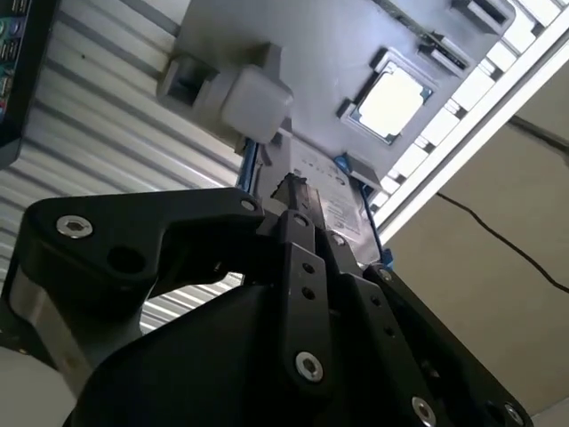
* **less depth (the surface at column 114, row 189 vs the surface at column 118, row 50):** the surface at column 118, row 50
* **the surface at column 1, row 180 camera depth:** 34.4 cm
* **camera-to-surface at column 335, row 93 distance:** 29.7 cm
